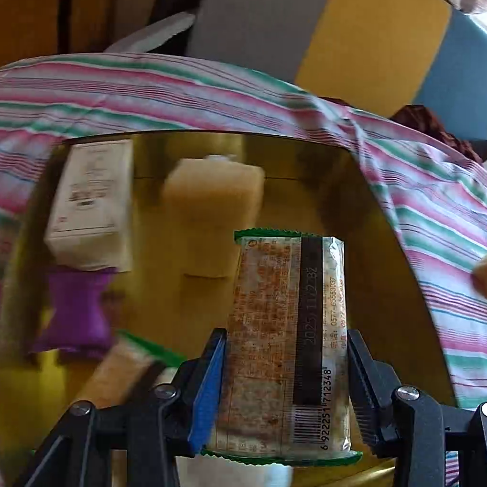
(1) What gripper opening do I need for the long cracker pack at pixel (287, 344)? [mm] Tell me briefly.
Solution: The long cracker pack at pixel (287, 344) measures 45 mm across.
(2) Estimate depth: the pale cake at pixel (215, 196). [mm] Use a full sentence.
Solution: The pale cake at pixel (215, 196) is at a depth of 162 mm.
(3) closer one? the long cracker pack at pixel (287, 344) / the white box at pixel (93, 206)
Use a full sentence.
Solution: Of the long cracker pack at pixel (287, 344) and the white box at pixel (93, 206), the camera is closer to the long cracker pack.
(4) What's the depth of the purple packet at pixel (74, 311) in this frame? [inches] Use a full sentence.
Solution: Measured from the camera, the purple packet at pixel (74, 311) is 5.6 in away.
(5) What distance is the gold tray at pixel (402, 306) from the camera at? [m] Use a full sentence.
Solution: The gold tray at pixel (402, 306) is at a depth of 0.217 m.
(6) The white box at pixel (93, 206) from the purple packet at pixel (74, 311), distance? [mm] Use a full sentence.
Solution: A string stretched from the white box at pixel (93, 206) to the purple packet at pixel (74, 311) would measure 69 mm.
